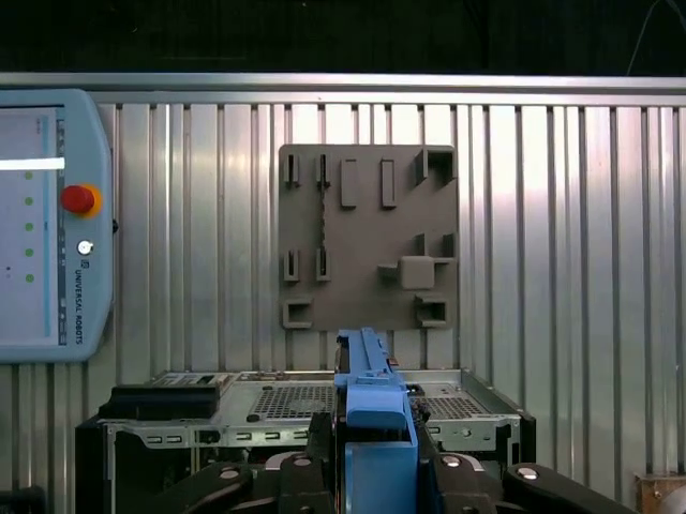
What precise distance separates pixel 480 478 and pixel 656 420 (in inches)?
21.97

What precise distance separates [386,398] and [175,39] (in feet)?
4.78

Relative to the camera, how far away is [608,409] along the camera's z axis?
51.5cm

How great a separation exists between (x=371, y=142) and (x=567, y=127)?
24.1 cm

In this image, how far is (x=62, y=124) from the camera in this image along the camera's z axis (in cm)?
45.3

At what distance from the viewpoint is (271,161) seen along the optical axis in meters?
0.50

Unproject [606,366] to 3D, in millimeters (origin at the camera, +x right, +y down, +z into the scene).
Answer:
(324, 127, 515)

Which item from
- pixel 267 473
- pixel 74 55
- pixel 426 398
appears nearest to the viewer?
pixel 267 473

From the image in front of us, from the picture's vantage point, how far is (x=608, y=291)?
515mm

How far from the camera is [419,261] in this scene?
0.36m

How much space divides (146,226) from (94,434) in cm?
24.6

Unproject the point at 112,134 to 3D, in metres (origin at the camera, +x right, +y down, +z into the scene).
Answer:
(-0.268, -0.150, 0.491)

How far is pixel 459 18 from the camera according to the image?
1318mm

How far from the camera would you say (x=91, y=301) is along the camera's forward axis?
17.62 inches

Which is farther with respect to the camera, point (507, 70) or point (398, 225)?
point (507, 70)

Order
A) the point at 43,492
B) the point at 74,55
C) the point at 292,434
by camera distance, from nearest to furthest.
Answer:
the point at 292,434 → the point at 43,492 → the point at 74,55

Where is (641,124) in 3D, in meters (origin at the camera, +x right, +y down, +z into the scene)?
(0.371, -0.171, 0.519)

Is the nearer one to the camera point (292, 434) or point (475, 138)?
point (292, 434)

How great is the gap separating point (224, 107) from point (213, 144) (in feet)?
0.15

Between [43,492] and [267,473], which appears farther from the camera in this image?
[43,492]

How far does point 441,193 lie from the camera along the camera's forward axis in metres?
0.50

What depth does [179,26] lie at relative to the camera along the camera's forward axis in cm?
128.3

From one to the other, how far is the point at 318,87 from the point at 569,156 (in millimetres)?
315
